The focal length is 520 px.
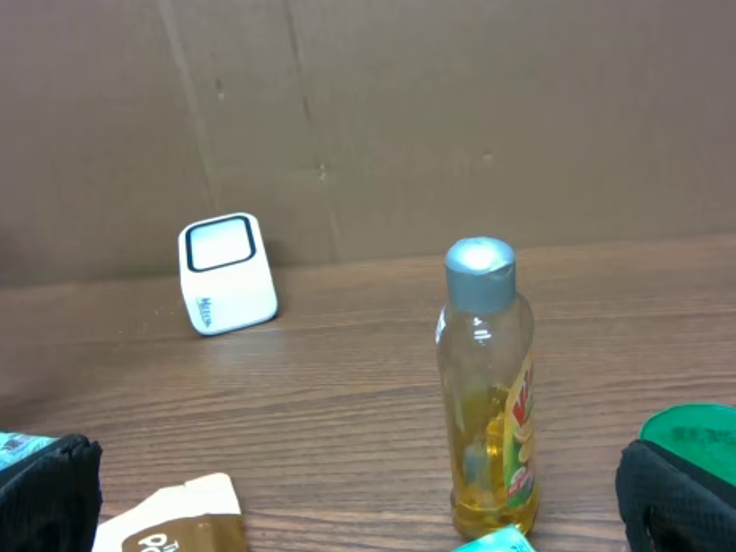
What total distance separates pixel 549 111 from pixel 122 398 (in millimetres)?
505

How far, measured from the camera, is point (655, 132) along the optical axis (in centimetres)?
53.0

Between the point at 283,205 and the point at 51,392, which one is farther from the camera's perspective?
the point at 283,205

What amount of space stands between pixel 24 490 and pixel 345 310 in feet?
1.548

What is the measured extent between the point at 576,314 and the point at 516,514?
24.2 centimetres

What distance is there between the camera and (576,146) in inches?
21.66

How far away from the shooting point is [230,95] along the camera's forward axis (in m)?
0.592

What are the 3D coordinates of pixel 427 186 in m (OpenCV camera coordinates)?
(0.069, -0.104, 0.599)

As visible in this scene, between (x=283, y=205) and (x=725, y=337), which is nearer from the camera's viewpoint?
(x=725, y=337)

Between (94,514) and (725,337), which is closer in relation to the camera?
(94,514)

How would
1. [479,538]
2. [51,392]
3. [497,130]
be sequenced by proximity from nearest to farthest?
1. [479,538]
2. [51,392]
3. [497,130]

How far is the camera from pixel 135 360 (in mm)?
516

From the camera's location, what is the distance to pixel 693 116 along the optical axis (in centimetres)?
51.7

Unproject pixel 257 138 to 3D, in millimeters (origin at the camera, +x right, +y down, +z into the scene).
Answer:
(-130, -163, 609)

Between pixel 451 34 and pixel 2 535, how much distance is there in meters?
0.551

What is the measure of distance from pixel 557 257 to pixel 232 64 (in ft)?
1.394

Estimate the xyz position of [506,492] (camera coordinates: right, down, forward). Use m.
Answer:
(0.072, 0.112, 0.265)

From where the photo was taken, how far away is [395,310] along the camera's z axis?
528 millimetres

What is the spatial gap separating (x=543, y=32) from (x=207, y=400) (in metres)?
0.473

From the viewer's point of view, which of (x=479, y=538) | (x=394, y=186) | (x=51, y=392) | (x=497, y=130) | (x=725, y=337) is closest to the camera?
(x=479, y=538)

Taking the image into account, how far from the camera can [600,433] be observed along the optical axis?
0.335m

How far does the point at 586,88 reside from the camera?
0.523 m

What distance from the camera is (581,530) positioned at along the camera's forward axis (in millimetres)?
276
